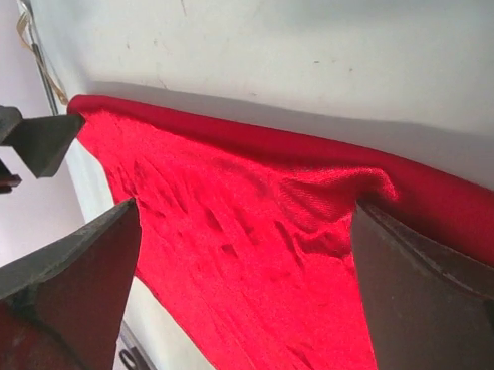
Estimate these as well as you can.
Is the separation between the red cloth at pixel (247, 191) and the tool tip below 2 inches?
no
